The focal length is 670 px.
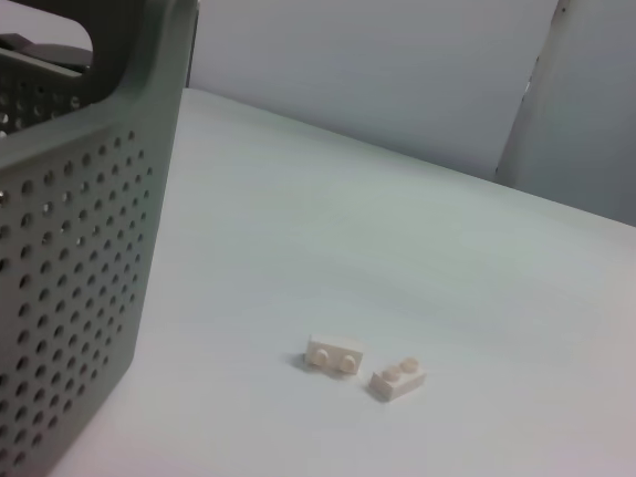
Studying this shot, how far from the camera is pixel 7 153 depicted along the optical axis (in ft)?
0.548

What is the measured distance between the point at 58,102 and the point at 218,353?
0.155m

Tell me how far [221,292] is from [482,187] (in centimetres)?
41.1

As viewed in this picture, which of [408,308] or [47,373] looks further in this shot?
[408,308]

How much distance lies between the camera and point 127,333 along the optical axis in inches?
12.16

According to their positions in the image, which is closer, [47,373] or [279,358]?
[47,373]

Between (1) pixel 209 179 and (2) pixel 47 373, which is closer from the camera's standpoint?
(2) pixel 47 373

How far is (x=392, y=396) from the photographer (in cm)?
37.0

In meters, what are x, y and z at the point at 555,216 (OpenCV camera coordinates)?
(0.251, -0.024, 0.719)

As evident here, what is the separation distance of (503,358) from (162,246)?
24.1cm

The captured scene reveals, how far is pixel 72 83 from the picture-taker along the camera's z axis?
0.325 meters

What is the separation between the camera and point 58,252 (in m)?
0.216

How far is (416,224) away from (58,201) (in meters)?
0.441

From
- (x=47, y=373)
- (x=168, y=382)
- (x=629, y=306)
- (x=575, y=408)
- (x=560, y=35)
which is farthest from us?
(x=560, y=35)

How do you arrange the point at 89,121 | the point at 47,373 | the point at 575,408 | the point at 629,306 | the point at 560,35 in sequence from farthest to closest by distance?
1. the point at 560,35
2. the point at 629,306
3. the point at 575,408
4. the point at 47,373
5. the point at 89,121

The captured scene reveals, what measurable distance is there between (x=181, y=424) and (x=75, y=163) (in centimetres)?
15.8

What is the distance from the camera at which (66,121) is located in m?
0.194

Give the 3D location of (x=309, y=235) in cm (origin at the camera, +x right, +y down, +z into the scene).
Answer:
(-0.7, -0.3, 53.9)

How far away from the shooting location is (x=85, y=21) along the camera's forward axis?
0.309 m

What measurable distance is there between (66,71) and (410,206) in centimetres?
38.7

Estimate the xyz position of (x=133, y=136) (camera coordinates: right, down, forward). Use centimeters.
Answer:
(-6.7, -3.7, 24.3)

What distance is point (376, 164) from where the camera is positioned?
0.739 metres

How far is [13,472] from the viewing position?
23.3 cm
